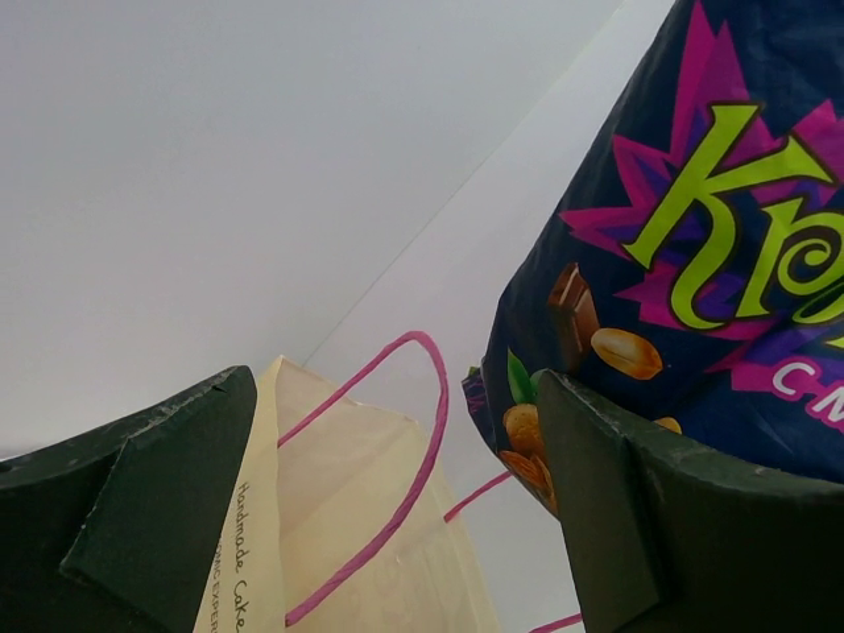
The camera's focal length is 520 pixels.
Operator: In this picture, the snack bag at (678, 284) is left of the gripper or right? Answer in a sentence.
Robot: Horizontally, the snack bag is offset from the gripper to the right.
